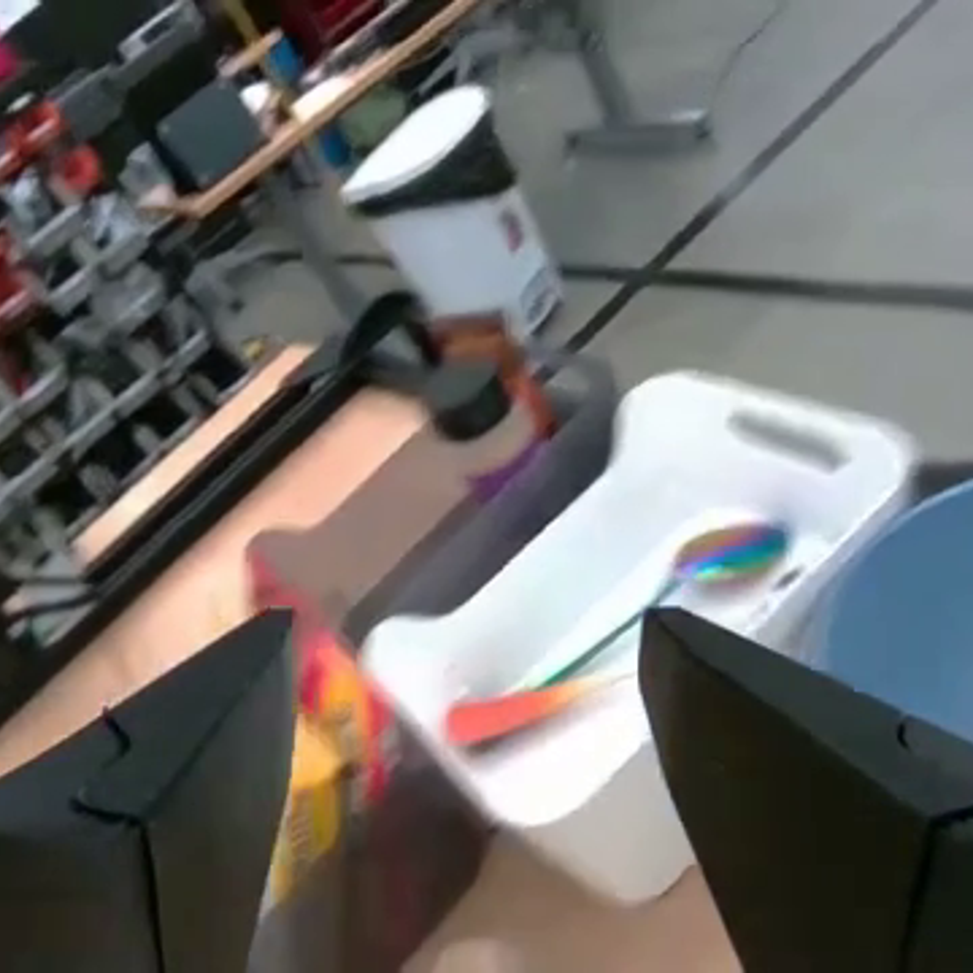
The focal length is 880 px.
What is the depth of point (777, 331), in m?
1.89
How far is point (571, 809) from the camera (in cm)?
27.2
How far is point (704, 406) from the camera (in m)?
0.40
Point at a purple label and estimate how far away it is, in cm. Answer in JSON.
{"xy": [490, 485], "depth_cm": 44.1}
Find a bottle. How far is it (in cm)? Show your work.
Position in the image: (482, 422)
Edge pixels: (448, 441), (517, 403)
Apparent span = sqrt((517 - 448)**2 + (441 - 403)**2) = 79 px
Actual span ~ 3.8 cm
Depth = focal length * actual span / apparent span = 880 * 3.8 / 79 = 42.3 cm
